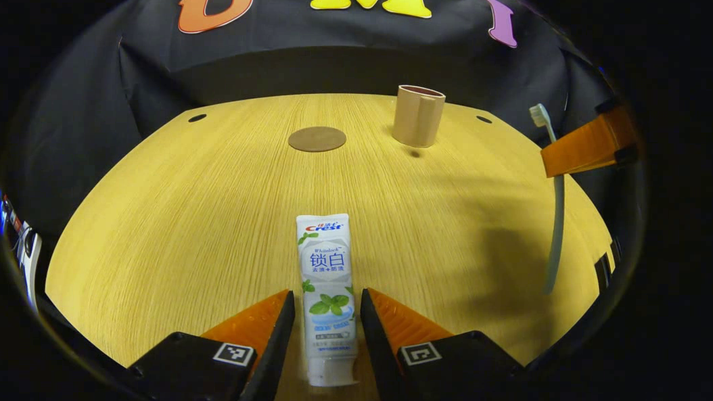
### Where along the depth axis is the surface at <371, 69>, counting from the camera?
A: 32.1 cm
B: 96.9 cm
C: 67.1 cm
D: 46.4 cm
D

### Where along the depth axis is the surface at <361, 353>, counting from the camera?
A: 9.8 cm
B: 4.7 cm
A

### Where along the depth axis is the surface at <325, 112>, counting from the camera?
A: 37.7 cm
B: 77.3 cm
A

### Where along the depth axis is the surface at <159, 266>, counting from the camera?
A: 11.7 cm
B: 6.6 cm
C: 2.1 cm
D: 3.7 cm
A

